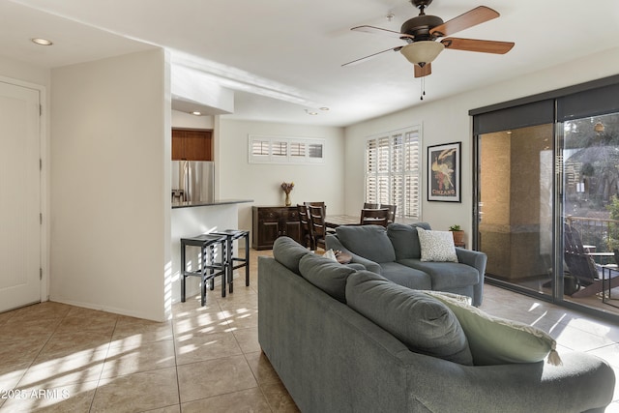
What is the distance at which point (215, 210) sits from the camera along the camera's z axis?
4.66 metres

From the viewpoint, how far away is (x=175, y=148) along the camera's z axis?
646cm

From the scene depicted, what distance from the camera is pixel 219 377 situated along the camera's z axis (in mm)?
2449

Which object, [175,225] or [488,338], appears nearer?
[488,338]

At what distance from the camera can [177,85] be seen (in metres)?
4.02

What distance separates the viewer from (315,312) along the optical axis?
1.73m

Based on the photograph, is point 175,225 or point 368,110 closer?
point 175,225

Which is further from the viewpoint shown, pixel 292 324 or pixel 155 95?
pixel 155 95

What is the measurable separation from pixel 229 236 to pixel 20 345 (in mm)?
2171

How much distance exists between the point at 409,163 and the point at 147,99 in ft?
14.0

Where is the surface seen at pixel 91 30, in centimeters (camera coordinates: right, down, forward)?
(-184, -148, 304)

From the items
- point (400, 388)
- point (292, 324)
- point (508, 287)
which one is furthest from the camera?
point (508, 287)

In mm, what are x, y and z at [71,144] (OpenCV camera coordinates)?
(-2569, -667, 3883)

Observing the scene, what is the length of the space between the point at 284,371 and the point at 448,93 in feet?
14.6

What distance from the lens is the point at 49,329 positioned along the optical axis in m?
3.26

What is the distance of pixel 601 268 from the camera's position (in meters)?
3.69

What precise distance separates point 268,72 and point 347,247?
7.28ft

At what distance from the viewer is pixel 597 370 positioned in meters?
1.37

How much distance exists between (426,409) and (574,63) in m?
4.18

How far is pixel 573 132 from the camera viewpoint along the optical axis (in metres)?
3.86

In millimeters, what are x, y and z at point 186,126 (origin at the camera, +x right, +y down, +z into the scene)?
(-2161, -1406, 6312)

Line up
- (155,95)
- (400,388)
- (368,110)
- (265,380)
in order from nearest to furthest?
1. (400,388)
2. (265,380)
3. (155,95)
4. (368,110)

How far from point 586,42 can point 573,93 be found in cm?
60
